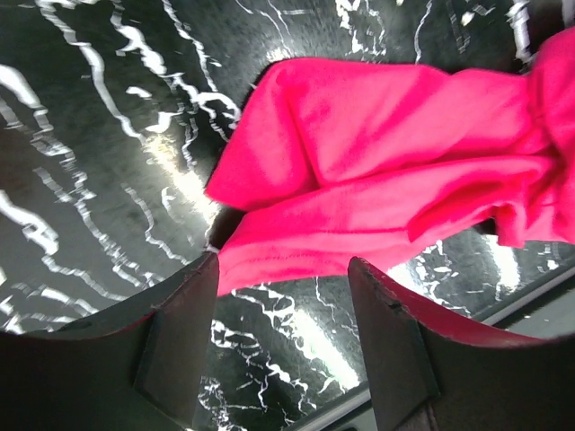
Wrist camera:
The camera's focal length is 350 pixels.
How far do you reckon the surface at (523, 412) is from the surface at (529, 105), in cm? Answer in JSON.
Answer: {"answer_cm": 25.8}
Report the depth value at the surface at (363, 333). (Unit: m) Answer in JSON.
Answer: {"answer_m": 0.128}
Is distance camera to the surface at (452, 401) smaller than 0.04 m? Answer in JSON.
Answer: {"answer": false}
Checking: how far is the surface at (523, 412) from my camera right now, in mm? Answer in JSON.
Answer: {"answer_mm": 48}
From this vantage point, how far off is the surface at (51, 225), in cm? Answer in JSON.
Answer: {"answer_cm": 22.4}
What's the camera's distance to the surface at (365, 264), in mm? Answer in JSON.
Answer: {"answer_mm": 132}
